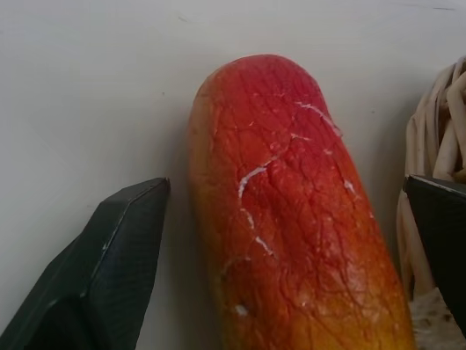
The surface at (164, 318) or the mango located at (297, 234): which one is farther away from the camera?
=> The surface at (164, 318)
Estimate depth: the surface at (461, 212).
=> 2.8 in
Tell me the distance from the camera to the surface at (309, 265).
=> 2.7 in
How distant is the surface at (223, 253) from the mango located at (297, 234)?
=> 0.6 in
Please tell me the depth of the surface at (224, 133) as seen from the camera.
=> 3.3 in
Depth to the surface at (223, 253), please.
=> 2.9 in
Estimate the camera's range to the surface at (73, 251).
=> 2.5 in
